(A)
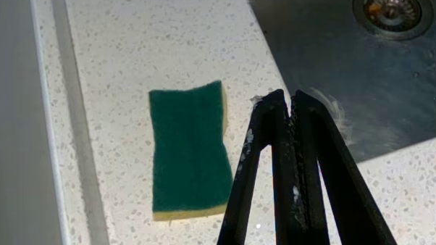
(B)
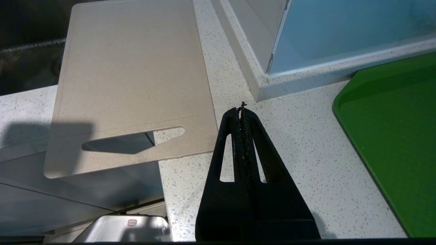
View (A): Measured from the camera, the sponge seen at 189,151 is 34.0 centimetres away.
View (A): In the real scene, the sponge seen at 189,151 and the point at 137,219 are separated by 5.9 centimetres, point to point.
